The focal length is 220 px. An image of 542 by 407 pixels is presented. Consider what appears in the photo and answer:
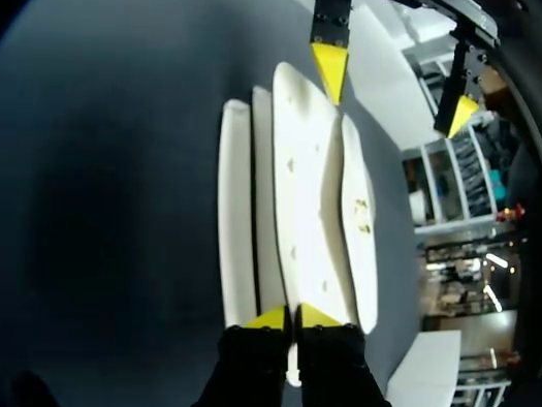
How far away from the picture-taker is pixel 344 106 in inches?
13.55

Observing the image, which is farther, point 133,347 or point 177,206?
point 177,206

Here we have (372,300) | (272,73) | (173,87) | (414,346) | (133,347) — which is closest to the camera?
(133,347)

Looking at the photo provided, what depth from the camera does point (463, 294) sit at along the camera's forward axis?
2449mm

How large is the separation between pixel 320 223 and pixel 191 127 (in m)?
0.11

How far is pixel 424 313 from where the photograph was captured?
2970mm

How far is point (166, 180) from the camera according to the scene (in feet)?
0.40

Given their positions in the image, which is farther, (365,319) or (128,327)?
(365,319)

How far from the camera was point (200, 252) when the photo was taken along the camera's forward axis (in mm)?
128

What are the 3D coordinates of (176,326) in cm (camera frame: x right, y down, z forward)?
(-5.7, 6.9, 10.4)

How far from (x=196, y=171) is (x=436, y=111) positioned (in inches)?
124.81

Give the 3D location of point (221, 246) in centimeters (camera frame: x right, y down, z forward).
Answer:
(-3.2, 2.7, 13.7)

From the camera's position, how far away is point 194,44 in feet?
0.51

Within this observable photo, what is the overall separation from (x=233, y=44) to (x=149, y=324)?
0.26 meters

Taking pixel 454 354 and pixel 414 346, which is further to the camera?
pixel 414 346

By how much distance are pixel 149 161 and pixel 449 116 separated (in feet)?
0.67

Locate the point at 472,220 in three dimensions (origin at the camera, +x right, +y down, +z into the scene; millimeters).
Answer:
(1947, 118, 1460)

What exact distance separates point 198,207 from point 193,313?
0.216 ft

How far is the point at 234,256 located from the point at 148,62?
0.526 ft

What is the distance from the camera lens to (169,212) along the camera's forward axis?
0.12 meters

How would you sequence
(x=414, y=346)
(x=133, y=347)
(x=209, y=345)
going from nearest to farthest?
(x=133, y=347), (x=209, y=345), (x=414, y=346)

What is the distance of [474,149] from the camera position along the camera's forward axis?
5.273ft

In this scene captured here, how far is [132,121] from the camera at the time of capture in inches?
4.41
